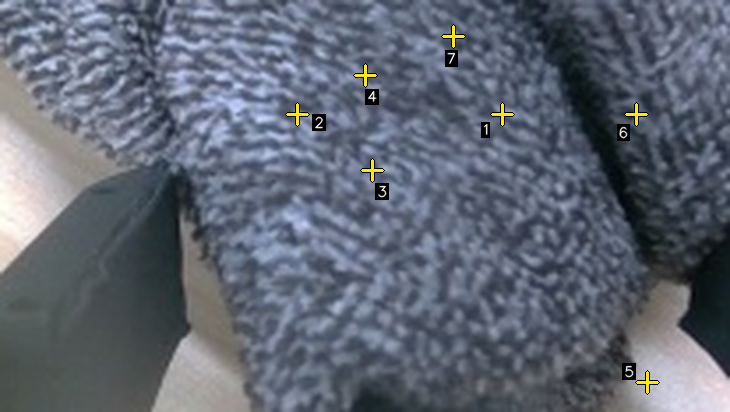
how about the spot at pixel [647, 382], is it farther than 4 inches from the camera Yep.
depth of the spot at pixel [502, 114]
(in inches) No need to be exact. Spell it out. Three inches.
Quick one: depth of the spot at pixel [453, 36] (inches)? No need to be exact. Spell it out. Three inches.
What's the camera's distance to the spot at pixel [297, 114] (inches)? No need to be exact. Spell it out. Three inches.
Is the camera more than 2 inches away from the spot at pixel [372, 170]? Yep.
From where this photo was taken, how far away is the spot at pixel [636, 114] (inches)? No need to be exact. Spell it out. Three inches.
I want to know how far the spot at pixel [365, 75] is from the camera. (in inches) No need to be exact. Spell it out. Three inches.
